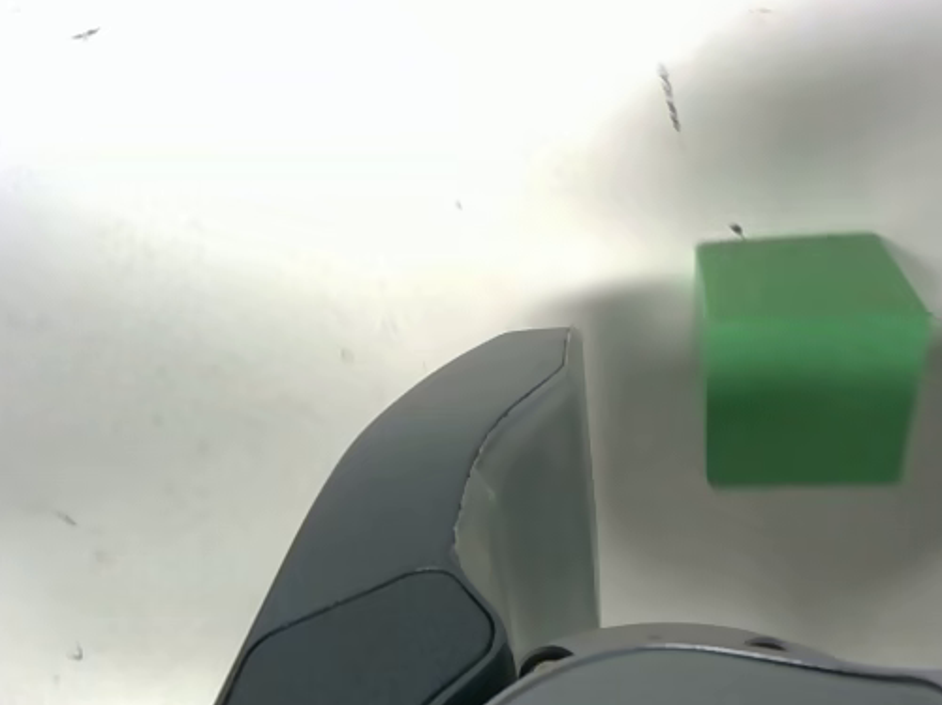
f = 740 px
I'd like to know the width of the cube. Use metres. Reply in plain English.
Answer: I'd put it at 0.040 meters.
